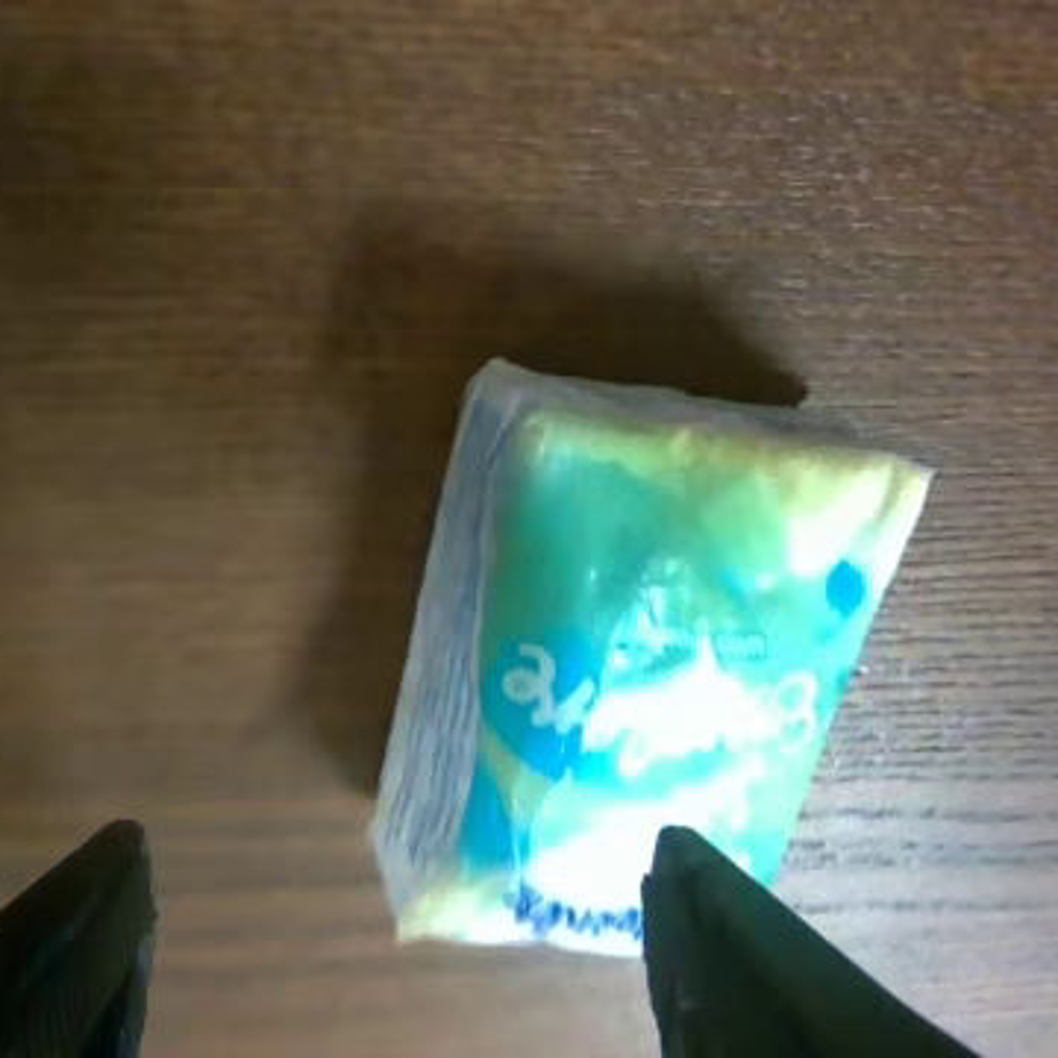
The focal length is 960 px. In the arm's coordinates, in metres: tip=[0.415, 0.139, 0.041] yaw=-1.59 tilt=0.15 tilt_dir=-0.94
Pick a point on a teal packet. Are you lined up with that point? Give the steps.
Teal packet: pixel (674, 530)
Going straight down, the gripper lands at: (356, 650)
Offset right in the picture ≈ 0.033 m
Offset up in the picture ≈ 0.030 m
Picture right, in the arm's axes = (cos(yaw), sin(yaw)) = (cos(-1.59), sin(-1.59)) = (-0.019, -1.000)
Picture up, in the arm's axes = (-sin(yaw), cos(yaw)) = (1.000, -0.019)
Move = offset right × picture right + offset up × picture up = 0.033 × (-0.019, -1.000) + 0.030 × (1.000, -0.019) = (0.029, -0.034) m
Goal = tip + move = (0.415, 0.139) + (0.029, -0.034) = (0.444, 0.105) m
Length of the move = √(0.029² + (-0.034)²) = 0.045 m
Lined up (within 0.02 m)? 0.045 ≥ 0.02, so no
